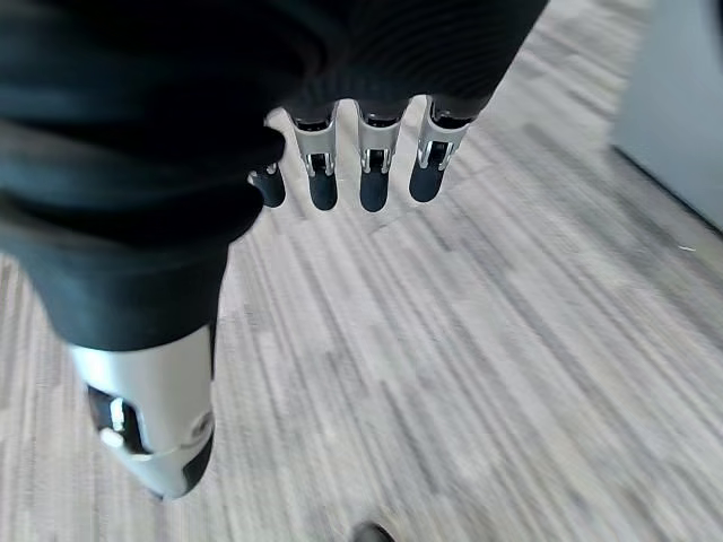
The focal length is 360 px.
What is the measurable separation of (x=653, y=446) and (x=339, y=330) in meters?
0.501

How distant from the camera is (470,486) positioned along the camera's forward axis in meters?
0.527

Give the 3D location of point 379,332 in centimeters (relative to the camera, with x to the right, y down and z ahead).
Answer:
(6.7, 8.5, 67.2)

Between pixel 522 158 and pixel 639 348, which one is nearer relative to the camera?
pixel 639 348

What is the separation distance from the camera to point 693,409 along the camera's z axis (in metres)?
0.483

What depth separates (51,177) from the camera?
44 mm

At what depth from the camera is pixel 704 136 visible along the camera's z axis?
1.592ft

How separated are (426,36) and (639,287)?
2.203ft

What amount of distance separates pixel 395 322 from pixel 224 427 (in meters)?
0.387

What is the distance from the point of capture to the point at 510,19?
0.078 m

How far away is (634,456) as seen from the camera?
0.483 m

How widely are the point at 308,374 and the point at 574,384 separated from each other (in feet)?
1.441

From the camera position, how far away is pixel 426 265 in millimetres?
702

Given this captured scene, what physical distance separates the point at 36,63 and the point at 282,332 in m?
0.718

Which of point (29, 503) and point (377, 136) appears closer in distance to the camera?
point (377, 136)

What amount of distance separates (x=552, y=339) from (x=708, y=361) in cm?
19.8

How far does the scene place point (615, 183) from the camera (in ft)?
2.131

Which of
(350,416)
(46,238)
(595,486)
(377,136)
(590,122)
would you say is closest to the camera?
(46,238)

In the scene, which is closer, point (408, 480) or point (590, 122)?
point (408, 480)

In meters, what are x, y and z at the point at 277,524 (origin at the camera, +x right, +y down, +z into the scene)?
(-0.108, 0.386, 0.582)

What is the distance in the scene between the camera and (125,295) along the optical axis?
0.054 metres

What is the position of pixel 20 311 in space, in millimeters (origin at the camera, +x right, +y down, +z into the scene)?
(-967, 70, 1067)

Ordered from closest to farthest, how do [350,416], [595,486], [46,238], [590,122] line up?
[46,238] → [595,486] → [350,416] → [590,122]
